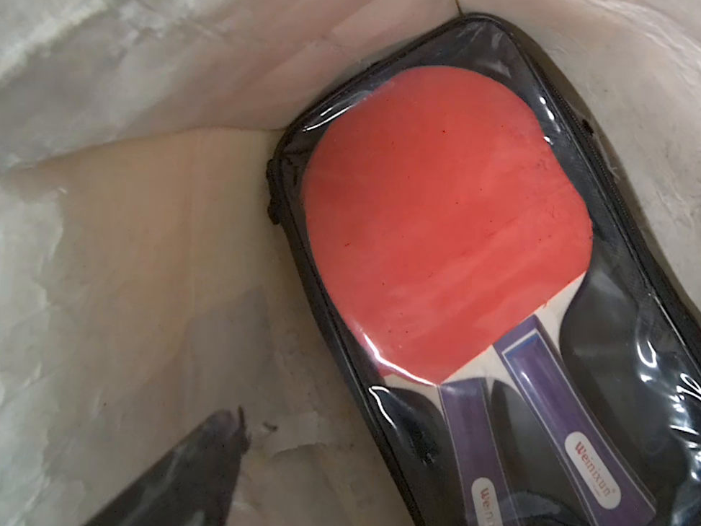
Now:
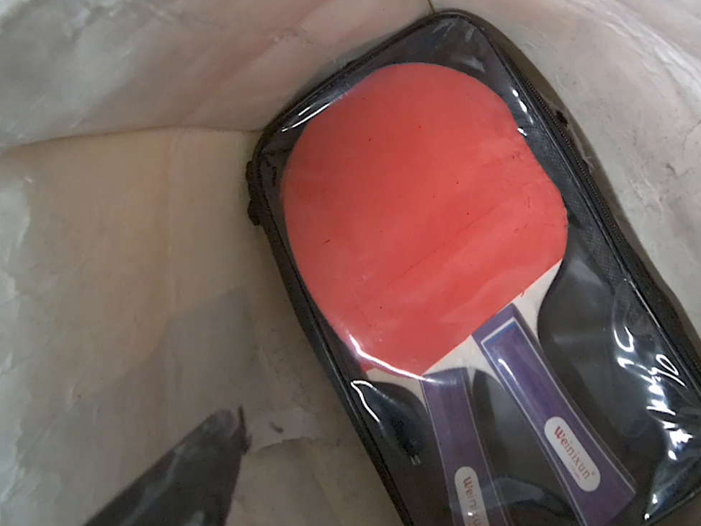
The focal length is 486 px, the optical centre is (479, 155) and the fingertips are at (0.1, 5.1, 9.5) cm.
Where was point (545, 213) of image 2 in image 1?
[569, 224]
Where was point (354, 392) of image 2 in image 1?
[371, 398]
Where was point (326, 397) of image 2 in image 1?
[341, 401]
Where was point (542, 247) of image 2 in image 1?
[566, 257]
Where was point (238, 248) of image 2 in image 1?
[257, 248]
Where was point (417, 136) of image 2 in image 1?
[441, 140]
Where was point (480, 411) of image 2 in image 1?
[498, 422]
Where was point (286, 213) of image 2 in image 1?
[306, 213]
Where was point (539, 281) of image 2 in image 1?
[562, 292]
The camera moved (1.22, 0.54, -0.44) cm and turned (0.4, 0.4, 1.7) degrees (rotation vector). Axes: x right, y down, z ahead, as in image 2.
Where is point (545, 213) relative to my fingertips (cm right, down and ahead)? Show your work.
Match in image 1: (569, 224)
Lens distortion: small
Corrected for the turn = (569, 224) rotated by (-0.4, -0.4, -1.7) degrees = (568, 225)
Parallax in x = 568 − 545 = 23 px
Pixels from centre = 568 − 479 = 89 px
Depth = (focal length × move right − pixels from centre × move ahead) ÷ parallax = (486 × 1.22 − 89 × (-0.44)) ÷ 23 = (592.92 − (-39.16)) ÷ 23 = 632.08 ÷ 23 = 27.5 cm
Right of the camera ≈ 3.7 cm
Down from the camera ≈ 3.1 cm
From the fingertips = (right, down, depth) − fingertips = (3.7, 3.1, 27.5) − (0.1, 5.1, 9.5) = (3.6, -2.0, 18.0) cm
Between the fingers? no
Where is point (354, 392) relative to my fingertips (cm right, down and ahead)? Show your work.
Match in image 1: (371, 398)
Lens distortion: small
Corrected for the turn = (371, 398) rotated by (-0.4, -0.4, -1.7) degrees = (374, 406)
Parallax in x = 374 − 354 = 20 px
Pixels from centre = 374 − 479 = -105 px
Depth = (focal length × move right − pixels from centre × move ahead) ÷ parallax = (486 × 1.22 − (-105) × (-0.44)) ÷ 20 = (592.92 − 46.2) ÷ 20 = 546.72 ÷ 20 = 27.3 cm
Right of the camera ≈ -7.1 cm
Down from the camera ≈ 12.5 cm
From the fingertips = (right, down, depth) − fingertips = (-7.1, 12.5, 27.3) − (0.1, 5.1, 9.5) = (-7.2, 7.4, 17.8) cm
Between the fingers? no
